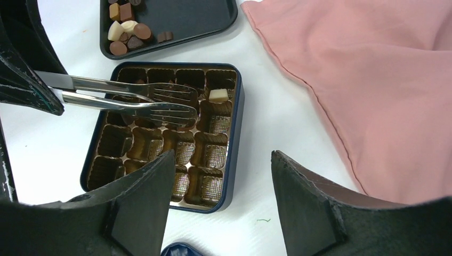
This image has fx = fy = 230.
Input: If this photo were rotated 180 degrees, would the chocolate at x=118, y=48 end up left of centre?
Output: No.
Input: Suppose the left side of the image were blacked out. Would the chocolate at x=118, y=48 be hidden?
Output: Yes.
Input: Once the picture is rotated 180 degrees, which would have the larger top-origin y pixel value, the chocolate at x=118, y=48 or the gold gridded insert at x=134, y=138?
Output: The chocolate.
